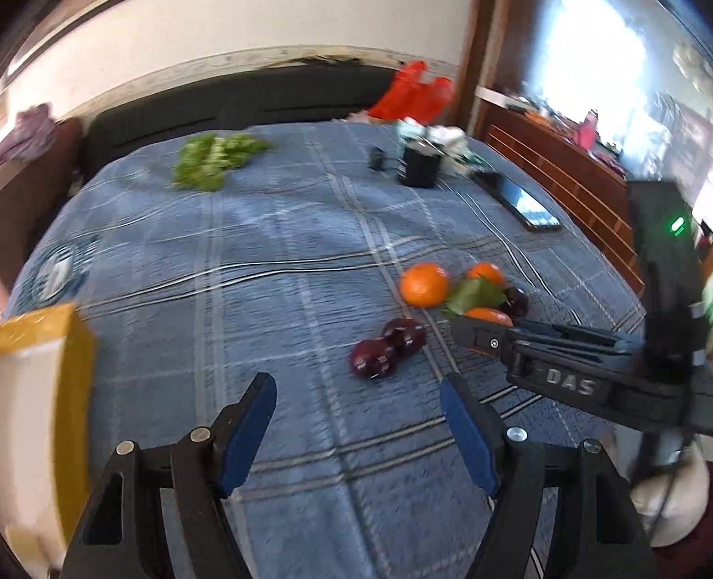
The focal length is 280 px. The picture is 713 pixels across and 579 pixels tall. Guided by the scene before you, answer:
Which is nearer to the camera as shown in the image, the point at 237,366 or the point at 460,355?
the point at 237,366

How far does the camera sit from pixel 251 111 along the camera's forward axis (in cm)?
109.1

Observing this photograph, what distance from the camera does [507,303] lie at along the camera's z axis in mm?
204

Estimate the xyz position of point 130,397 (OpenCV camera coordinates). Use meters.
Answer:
(-0.158, 0.073, 0.139)

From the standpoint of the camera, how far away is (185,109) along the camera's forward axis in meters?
0.975

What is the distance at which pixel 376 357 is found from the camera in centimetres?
16.4

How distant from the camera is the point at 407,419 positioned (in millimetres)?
158

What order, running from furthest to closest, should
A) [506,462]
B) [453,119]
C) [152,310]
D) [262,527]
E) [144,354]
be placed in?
[453,119], [152,310], [144,354], [262,527], [506,462]

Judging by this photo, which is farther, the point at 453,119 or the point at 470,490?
the point at 453,119

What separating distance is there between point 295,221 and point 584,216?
97.1 centimetres

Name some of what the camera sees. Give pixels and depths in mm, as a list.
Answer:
- table [287,250]: 249 mm
- plums [388,349]: 169 mm

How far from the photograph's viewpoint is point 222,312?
19.7 centimetres

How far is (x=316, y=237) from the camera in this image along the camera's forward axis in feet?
0.863

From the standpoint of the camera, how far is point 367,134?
490 millimetres

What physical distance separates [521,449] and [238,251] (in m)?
0.251

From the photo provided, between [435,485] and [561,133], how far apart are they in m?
1.203

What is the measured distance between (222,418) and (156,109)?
157.5cm

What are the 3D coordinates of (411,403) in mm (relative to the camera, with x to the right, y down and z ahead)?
(35, 72, 165)
